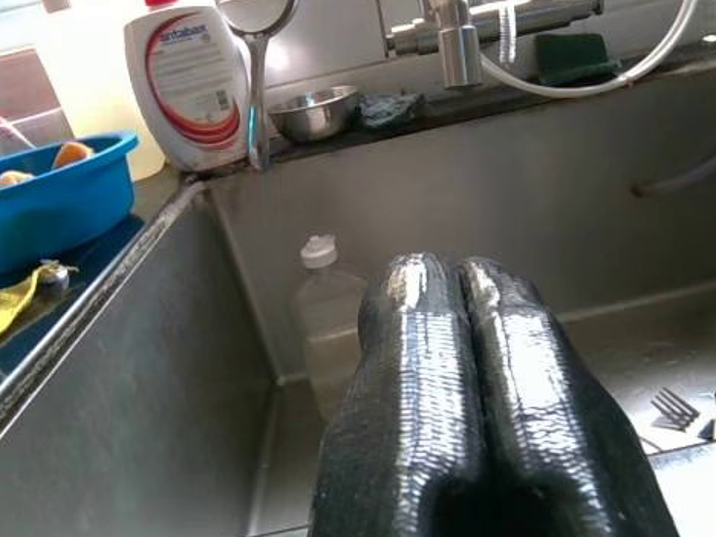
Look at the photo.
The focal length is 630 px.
Determine whether the spot at (208, 380) or the spot at (84, 57) is closer to the camera.
Options: the spot at (84, 57) | the spot at (208, 380)
Answer: the spot at (208, 380)
Camera-to-fork at (675, 409) range?
Options: 0.229 m | 0.329 m | 0.680 m | 0.473 m
Answer: 0.473 m
is the spot at (704, 87) behind the spot at (205, 421) depth-wise
Options: No | Yes
Answer: Yes
Which is the more distant of the spot at (182, 484) and the spot at (571, 115)?
Options: the spot at (571, 115) | the spot at (182, 484)
Answer: the spot at (571, 115)
